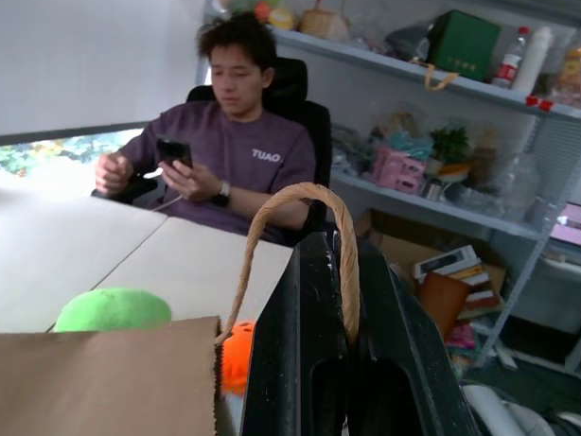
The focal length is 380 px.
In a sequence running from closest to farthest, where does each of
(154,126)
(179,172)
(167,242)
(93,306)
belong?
1. (93,306)
2. (167,242)
3. (179,172)
4. (154,126)

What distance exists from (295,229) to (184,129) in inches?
17.20

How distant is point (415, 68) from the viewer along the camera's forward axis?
131.7cm

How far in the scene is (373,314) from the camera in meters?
0.063

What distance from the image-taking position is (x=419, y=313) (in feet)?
0.227

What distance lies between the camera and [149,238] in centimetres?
58.2

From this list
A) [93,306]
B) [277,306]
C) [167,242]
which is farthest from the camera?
[167,242]

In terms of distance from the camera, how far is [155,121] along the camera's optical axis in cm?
112.5

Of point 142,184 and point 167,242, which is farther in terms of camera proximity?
point 142,184

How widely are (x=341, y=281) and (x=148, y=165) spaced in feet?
3.868

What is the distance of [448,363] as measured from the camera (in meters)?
0.061

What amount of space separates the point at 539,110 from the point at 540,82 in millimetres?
125

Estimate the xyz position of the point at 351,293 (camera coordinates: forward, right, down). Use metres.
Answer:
(0.065, 0.011, 0.013)

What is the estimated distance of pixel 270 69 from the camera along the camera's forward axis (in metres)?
1.022

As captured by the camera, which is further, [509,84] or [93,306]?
[509,84]

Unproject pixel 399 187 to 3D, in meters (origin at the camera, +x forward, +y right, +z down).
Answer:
(1.514, 0.443, -0.123)

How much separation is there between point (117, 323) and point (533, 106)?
1513 millimetres

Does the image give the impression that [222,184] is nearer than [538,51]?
Yes

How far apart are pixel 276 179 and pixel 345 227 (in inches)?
37.45

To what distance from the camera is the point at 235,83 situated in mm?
970

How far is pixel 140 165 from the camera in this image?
1132 millimetres

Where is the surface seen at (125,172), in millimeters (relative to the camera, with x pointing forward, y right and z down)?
(874, -387, -107)

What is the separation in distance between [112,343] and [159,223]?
0.385 meters
